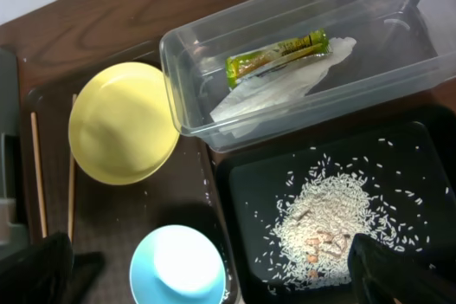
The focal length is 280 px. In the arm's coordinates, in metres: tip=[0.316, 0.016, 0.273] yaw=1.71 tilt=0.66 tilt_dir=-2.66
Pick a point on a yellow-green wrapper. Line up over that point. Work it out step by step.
Yellow-green wrapper: pixel (254, 61)
Spot straight below the gripper: (262, 222)
Gap right in the image ≈ -0.001 m
Gap up in the image ≈ 0.207 m
Image right, in the arm's axes = (cos(yaw), sin(yaw)) = (cos(1.71), sin(1.71)) = (-0.139, 0.990)
Image up, in the arm's axes = (-sin(yaw), cos(yaw)) = (-0.990, -0.139)
Move = gap right × image right + gap up × image up = -0.001 × (-0.139, 0.990) + 0.207 × (-0.990, -0.139) = (-0.205, -0.030) m
Goal = tip + move = (0.316, 0.016) + (-0.205, -0.030) = (0.111, -0.014) m
Length of the move = √((-0.205)² + (-0.030)²) = 0.207 m
Already lined up (within 0.02 m)? 0.207 ≥ 0.02, so no
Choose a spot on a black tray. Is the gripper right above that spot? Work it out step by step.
Black tray: pixel (426, 128)
Spot straight below the gripper: (262, 222)
Gap right in the image ≈ 0.196 m
Gap up in the image ≈ 0.112 m
Image right, in the arm's axes = (cos(yaw), sin(yaw)) = (cos(1.71), sin(1.71)) = (-0.139, 0.990)
Image up, in the arm's axes = (-sin(yaw), cos(yaw)) = (-0.990, -0.139)
Move = gap right × image right + gap up × image up = 0.196 × (-0.139, 0.990) + 0.112 × (-0.990, -0.139) = (-0.138, 0.178) m
Goal = tip + move = (0.316, 0.016) + (-0.138, 0.178) = (0.178, 0.194) m
Length of the move = √((-0.138)² + 0.178²) = 0.225 m
Lined up (within 0.02 m)? 0.225 ≥ 0.02, so no
